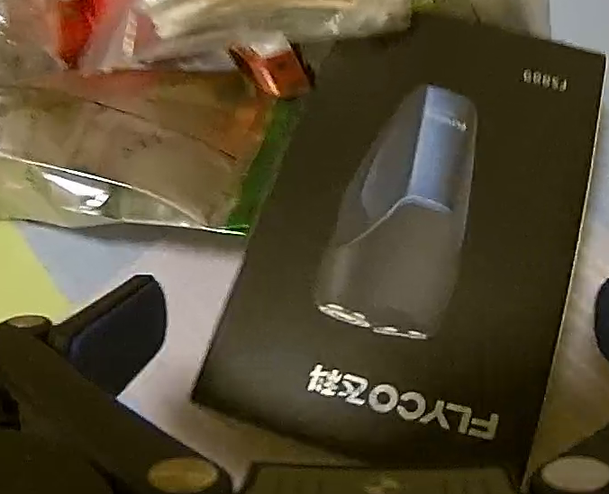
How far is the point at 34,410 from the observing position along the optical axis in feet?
0.26

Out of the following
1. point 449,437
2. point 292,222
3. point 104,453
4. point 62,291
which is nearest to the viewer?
point 104,453

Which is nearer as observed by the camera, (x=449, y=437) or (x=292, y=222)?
(x=449, y=437)

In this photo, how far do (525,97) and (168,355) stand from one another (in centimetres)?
13.2

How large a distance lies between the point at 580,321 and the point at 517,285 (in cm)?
5.3

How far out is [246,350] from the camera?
16.0 cm

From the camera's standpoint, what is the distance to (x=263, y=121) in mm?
200

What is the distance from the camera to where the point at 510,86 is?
175 mm

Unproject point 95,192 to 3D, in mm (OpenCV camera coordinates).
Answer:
(-58, -14, 181)

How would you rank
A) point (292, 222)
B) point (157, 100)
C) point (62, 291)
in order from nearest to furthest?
1. point (292, 222)
2. point (157, 100)
3. point (62, 291)

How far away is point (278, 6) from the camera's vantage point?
0.576ft

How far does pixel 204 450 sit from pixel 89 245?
0.263 feet

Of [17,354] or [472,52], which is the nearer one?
[17,354]

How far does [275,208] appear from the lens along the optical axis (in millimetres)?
172

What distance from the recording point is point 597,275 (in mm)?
198

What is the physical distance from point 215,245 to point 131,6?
0.08 meters

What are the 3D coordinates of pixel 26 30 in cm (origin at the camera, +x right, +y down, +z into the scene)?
(-9.8, -7.0, 20.9)

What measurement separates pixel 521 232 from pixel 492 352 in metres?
0.03

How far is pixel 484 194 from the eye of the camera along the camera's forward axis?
0.17 m

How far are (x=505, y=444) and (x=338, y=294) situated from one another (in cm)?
5.3

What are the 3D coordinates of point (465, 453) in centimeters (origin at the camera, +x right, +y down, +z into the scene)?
(3.5, 4.8, 14.4)

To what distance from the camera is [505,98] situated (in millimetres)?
173

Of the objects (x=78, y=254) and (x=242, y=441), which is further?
(x=78, y=254)
